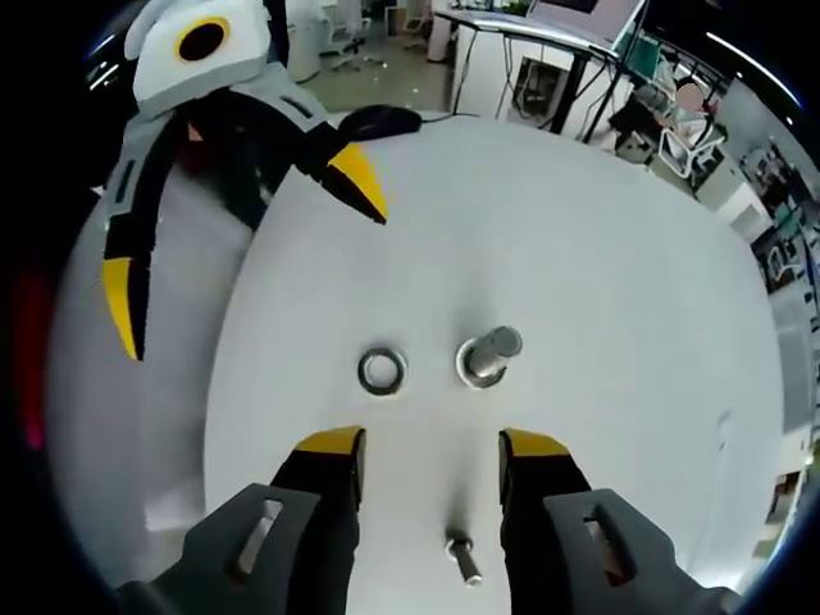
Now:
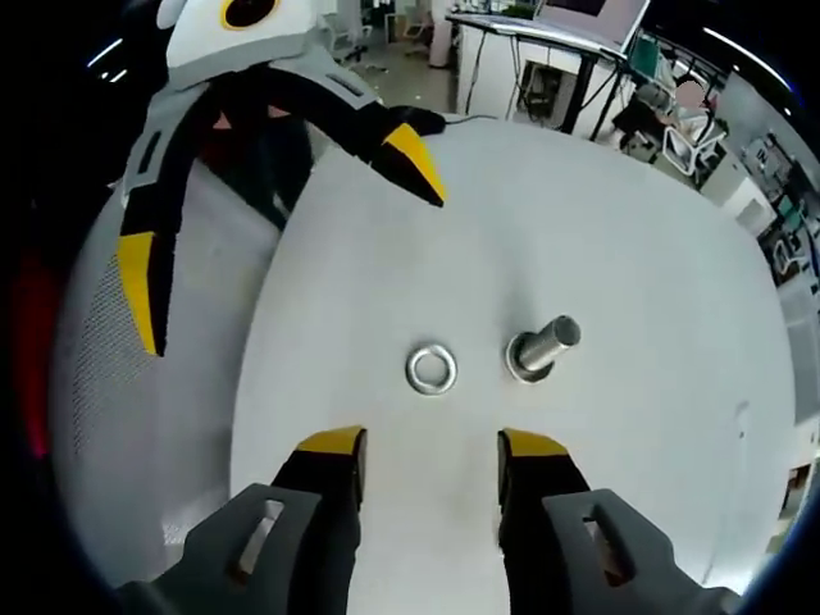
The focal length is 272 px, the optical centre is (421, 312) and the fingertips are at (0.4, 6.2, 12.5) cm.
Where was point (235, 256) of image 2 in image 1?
[209, 257]
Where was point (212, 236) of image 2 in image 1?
[189, 239]
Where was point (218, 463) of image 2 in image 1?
[194, 453]
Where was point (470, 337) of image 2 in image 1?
[423, 342]
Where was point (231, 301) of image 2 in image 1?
[206, 299]
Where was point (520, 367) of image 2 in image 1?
[471, 373]
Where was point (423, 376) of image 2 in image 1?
[375, 378]
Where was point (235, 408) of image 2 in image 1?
[208, 403]
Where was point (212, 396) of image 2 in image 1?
[188, 392]
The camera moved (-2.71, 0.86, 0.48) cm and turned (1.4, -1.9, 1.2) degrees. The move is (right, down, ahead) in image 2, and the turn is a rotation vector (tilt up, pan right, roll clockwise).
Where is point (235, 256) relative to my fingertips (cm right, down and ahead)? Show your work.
Same point in image 1: (209, 257)
Lens distortion: too large to triangulate
Depth ≈ 20.2 cm
Right of the camera ≈ -17.0 cm
Down from the camera ≈ -5.1 cm
Offset = (right, down, depth) − fingertips = (-17.0, -5.1, 20.2) − (0.4, 6.2, 12.5) = (-17.4, -11.3, 7.7) cm
Is that point where the fingertips would close? no
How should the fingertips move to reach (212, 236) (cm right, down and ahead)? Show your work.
Same point in image 1: (189, 239)
Lens distortion: too large to triangulate
Depth ≈ 17.7 cm
Right of the camera ≈ -18.2 cm
Down from the camera ≈ -6.6 cm
Offset = (right, down, depth) − fingertips = (-18.2, -6.6, 17.7) − (0.4, 6.2, 12.5) = (-18.6, -12.8, 5.2) cm
Is that point where the fingertips would close? no
